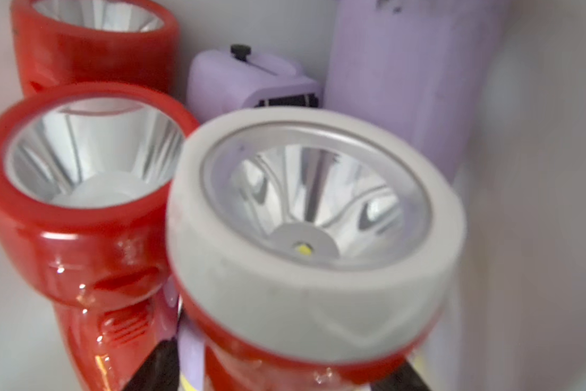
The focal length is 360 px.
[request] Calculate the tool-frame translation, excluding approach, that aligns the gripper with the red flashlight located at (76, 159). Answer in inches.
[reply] Left: 2 inches; up: 2 inches.
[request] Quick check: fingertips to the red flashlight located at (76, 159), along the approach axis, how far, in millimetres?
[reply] 16 millimetres.
